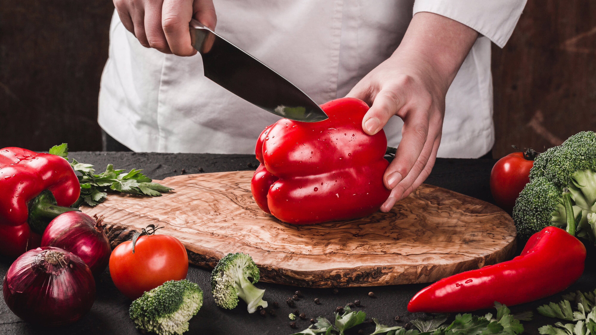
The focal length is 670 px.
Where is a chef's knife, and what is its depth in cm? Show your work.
Position in the image: (251, 77)
Opposite edges: (190, 36), (321, 120)
Size in pixels = sqrt((321 - 190)^2 + (120 - 36)^2) = 156 px
Actual size: about 16.4 cm
Depth = focal length * actual size / size in pixels = 670 * 16.4 / 156 = 70.4 cm
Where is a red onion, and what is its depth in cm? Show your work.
Position in the image: (49, 287)
Opposite edges: (5, 283), (94, 289)
Size in pixels = sqrt((94 - 5)^2 + (289 - 283)^2) = 89 px
Actual size: about 6.9 cm
Depth = focal length * actual size / size in pixels = 670 * 6.9 / 89 = 51.9 cm
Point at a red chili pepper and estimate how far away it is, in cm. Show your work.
Position in the image: (509, 277)
Opposite edges: (409, 310), (585, 251)
Size in pixels = sqrt((585 - 409)^2 + (310 - 251)^2) = 186 px
Actual size: about 15.9 cm
Depth = focal length * actual size / size in pixels = 670 * 15.9 / 186 = 57.3 cm
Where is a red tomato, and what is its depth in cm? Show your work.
Position in the image: (148, 264)
Opposite edges: (111, 276), (186, 251)
Size in pixels = sqrt((186 - 111)^2 + (276 - 251)^2) = 79 px
Actual size: about 6.7 cm
Depth = focal length * actual size / size in pixels = 670 * 6.7 / 79 = 56.8 cm
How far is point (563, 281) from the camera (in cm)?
58.2
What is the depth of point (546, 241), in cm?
59.1
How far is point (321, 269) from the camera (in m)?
0.590
